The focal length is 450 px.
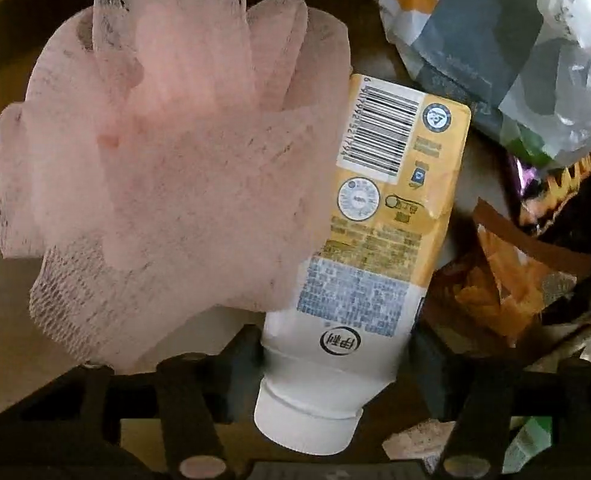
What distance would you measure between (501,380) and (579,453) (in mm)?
31

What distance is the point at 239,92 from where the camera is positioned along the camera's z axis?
10.7 cm

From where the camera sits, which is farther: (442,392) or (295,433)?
(295,433)

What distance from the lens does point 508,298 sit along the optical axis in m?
0.157

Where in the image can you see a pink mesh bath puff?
(171, 140)

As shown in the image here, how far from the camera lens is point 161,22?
0.338ft

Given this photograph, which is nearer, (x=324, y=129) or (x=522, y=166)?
(x=324, y=129)

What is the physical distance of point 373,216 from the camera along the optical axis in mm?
118

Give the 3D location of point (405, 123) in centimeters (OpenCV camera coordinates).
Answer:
(2.9, -3.2, 11.8)

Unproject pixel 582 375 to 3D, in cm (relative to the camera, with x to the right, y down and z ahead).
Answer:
(6.1, 3.0, 8.1)

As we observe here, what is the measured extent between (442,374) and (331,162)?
60mm

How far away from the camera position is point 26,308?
19.0cm

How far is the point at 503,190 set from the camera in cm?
17.5

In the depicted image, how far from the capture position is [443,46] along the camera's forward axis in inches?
6.00

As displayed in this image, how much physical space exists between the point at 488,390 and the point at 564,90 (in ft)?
0.376

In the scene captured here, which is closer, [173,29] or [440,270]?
[173,29]

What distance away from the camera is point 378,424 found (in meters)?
0.182

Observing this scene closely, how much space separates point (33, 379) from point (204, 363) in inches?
5.71
